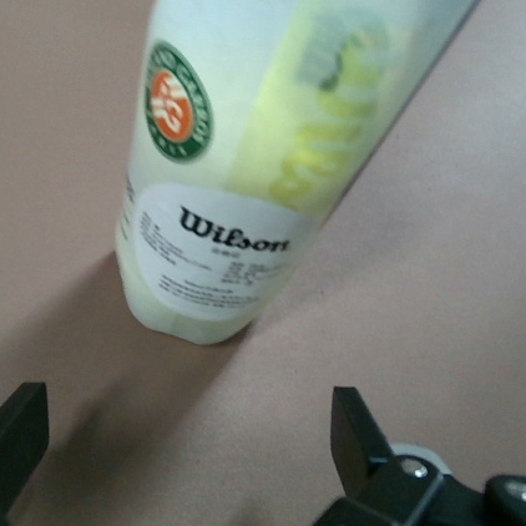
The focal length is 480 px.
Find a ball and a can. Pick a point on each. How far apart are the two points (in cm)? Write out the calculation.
Ball: at (328, 115), depth ≈ 10.8 cm
Can: at (217, 177), depth ≈ 12.5 cm
Difference in the image plane ≈ 2.8 cm
Depth difference = 12.5 − 10.8 = 1.7 cm
Straight-line distance = √(difference in the image plane² + depth difference²) = √(2.8² + 1.7²) = 3.3 cm
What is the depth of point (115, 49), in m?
0.316
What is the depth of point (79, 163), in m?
0.253
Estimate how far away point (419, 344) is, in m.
0.240
